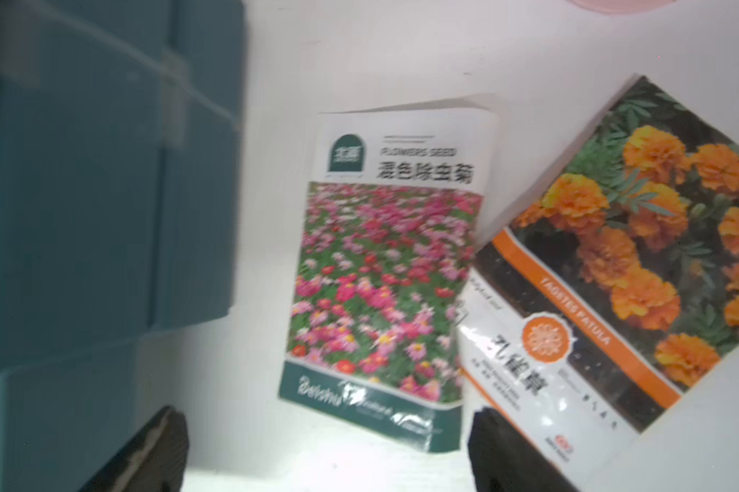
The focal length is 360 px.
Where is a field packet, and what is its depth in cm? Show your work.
Position in the image: (388, 284)
Opposite edges: (298, 261), (464, 281)
Apparent size = √((464 - 298)² + (281 - 261)²) = 167 px
Real size ≈ 9.6 cm
Depth = focal length · real size / apparent size = 360 · 9.6 / 167 = 20.7 cm
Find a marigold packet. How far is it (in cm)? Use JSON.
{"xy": [651, 246], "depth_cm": 18.2}
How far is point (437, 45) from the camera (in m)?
0.225
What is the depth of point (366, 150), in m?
0.223
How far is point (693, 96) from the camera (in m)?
0.188
